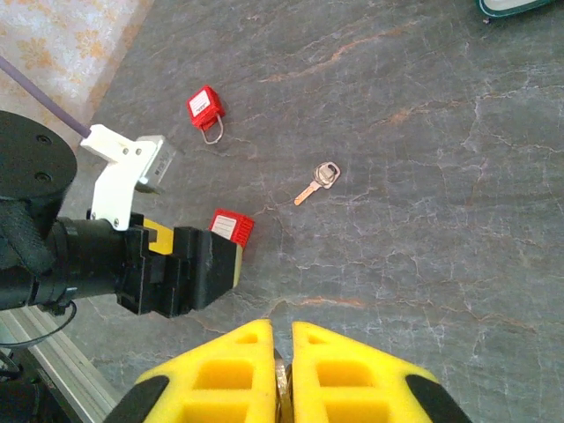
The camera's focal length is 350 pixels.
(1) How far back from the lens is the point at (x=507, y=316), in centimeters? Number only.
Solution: 22.1
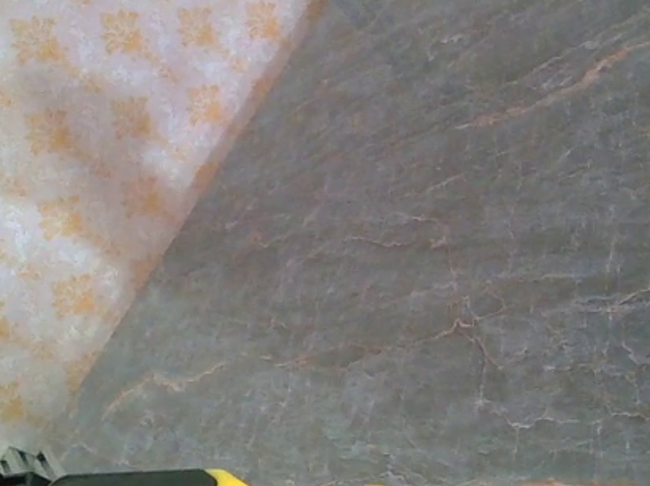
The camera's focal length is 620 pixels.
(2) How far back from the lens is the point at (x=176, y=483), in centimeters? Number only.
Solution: 15.0
